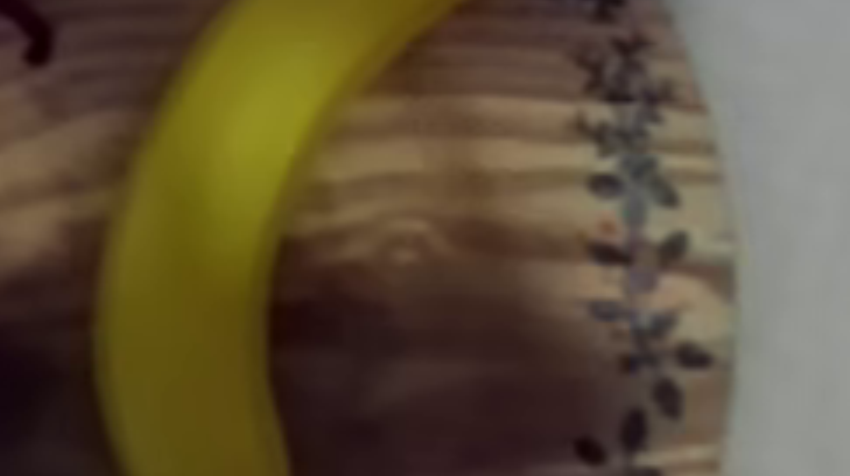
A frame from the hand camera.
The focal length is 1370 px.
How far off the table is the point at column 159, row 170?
3.5 cm.

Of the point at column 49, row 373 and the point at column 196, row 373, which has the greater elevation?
The point at column 196, row 373.

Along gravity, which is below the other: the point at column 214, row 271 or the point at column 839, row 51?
The point at column 839, row 51.

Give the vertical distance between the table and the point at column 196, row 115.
3.7 cm.

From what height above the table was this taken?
27.9 cm.

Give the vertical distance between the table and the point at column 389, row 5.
3.6 cm.

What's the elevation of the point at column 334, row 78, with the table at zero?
3.7 cm.

